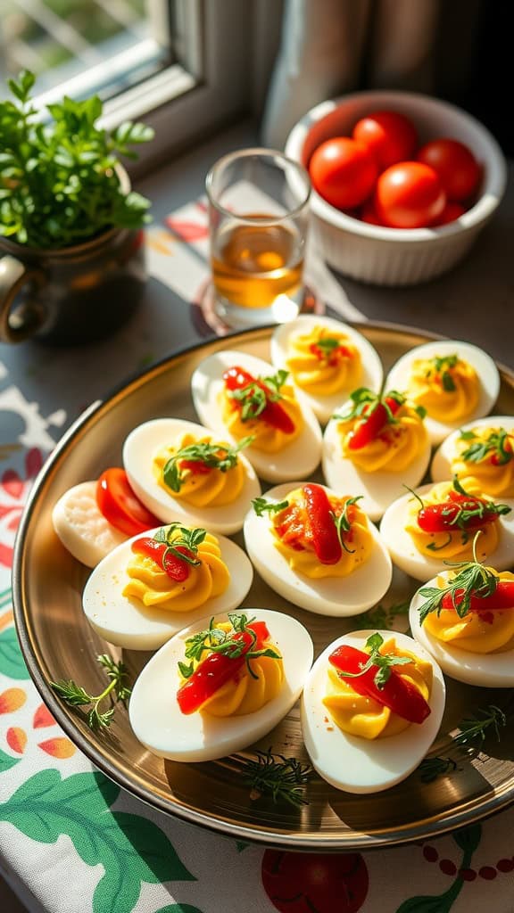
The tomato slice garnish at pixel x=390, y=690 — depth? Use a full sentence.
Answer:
The depth of the tomato slice garnish at pixel x=390, y=690 is 438 mm.
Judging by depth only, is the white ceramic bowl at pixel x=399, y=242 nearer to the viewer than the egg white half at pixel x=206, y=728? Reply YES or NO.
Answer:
NO
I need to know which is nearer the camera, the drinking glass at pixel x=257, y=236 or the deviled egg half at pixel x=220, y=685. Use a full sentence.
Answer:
In this photo, of the drinking glass at pixel x=257, y=236 and the deviled egg half at pixel x=220, y=685, the one closer to the camera is the deviled egg half.
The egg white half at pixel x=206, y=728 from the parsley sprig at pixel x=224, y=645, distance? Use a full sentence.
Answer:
The 3D distance between the egg white half at pixel x=206, y=728 and the parsley sprig at pixel x=224, y=645 comes to 28 mm.
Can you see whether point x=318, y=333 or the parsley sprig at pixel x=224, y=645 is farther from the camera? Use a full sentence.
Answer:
Out of point x=318, y=333 and the parsley sprig at pixel x=224, y=645, the one further from the camera is point x=318, y=333.
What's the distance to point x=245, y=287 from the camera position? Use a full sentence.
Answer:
From the viewpoint of this photo, point x=245, y=287 is 565 mm away.
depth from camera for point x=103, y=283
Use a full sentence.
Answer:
Looking through the camera, point x=103, y=283 is about 546 mm away.
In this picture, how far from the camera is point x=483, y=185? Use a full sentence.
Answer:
The camera is separated from point x=483, y=185 by 594 mm.
